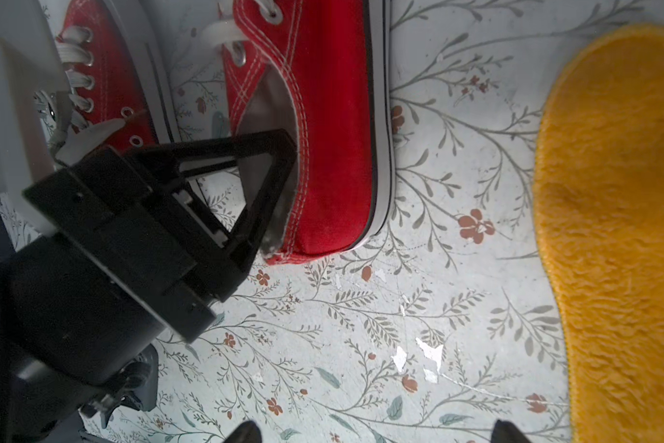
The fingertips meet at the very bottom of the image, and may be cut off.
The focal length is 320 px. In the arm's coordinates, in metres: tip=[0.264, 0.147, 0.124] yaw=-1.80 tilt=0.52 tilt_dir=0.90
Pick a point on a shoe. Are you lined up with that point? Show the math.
Shoe: at (299, 30)
Where the gripper would land: (470, 300)
Error right in the image ≈ -0.071 m
Error up in the image ≈ 0.126 m
Image right, in the arm's axes = (cos(yaw), sin(yaw)) = (cos(-1.80), sin(-1.80)) = (-0.227, -0.974)
Image up, in the arm's axes = (-sin(yaw), cos(yaw)) = (0.974, -0.227)
Move = error right × image right + error up × image up = -0.071 × (-0.227, -0.974) + 0.126 × (0.974, -0.227) = (0.139, 0.041) m
Target = tip + move = (0.264, 0.147) + (0.139, 0.041) = (0.403, 0.188) m
Length of the move = √(0.139² + 0.041²) = 0.145 m
Lined up (within 0.02 m)? 0.145 ≥ 0.02, so no
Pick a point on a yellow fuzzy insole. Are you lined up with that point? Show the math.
Yellow fuzzy insole: at (649, 193)
Where the gripper would land: (470, 300)
Error right in the image ≈ 0.074 m
Error up in the image ≈ 0.062 m
Image right, in the arm's axes = (cos(yaw), sin(yaw)) = (cos(-1.80), sin(-1.80)) = (-0.227, -0.974)
Image up, in the arm's axes = (-sin(yaw), cos(yaw)) = (0.974, -0.227)
Move = error right × image right + error up × image up = 0.074 × (-0.227, -0.974) + 0.062 × (0.974, -0.227) = (0.044, -0.086) m
Target = tip + move = (0.264, 0.147) + (0.044, -0.086) = (0.308, 0.061) m
Length of the move = √(0.044² + (-0.086)²) = 0.097 m
Lined up (within 0.02 m)? 0.097 ≥ 0.02, so no
